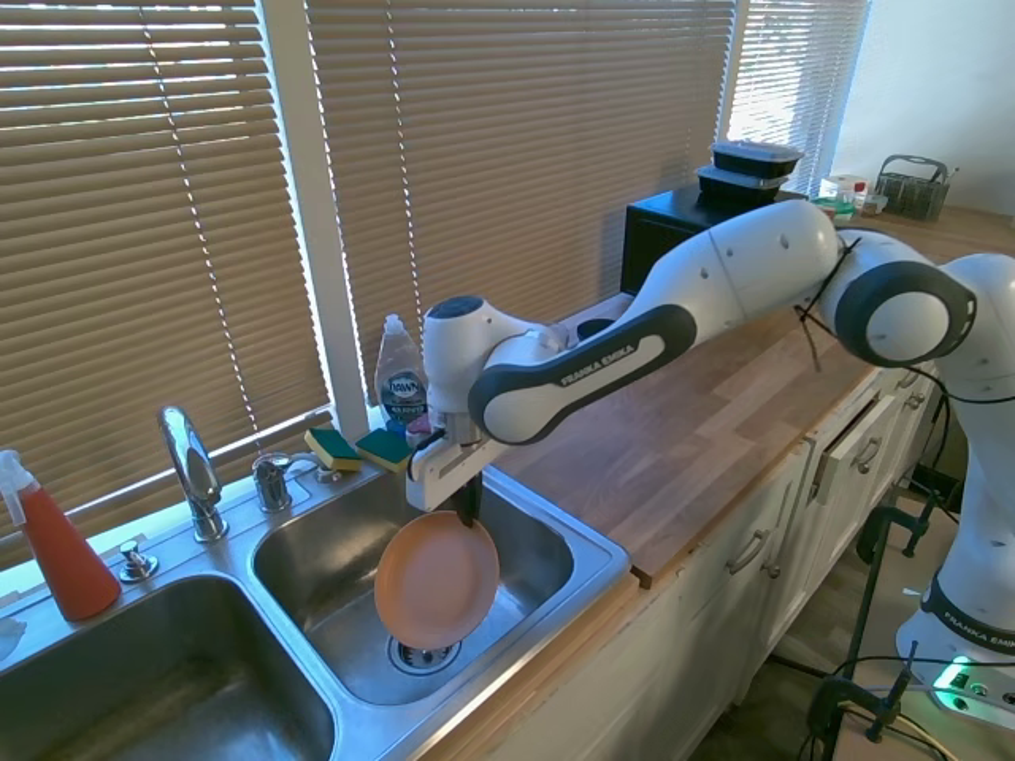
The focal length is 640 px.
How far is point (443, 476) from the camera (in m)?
0.827
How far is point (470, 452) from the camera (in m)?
0.868
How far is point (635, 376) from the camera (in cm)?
67.3
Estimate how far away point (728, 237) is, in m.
0.658
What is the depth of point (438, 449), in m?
0.817
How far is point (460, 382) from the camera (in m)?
0.778
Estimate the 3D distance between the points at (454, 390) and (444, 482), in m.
0.131
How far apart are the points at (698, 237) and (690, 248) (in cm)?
1.8
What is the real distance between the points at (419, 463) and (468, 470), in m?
0.094
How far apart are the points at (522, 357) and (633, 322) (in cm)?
13.4
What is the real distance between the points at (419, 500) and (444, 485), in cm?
3.9
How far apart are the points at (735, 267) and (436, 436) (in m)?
0.409
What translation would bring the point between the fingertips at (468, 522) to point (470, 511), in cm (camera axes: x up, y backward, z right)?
2.2, 2.7, 0.4
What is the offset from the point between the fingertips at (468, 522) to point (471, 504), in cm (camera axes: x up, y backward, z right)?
3.2, 2.8, 0.6
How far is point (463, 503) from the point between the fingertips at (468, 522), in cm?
5.5
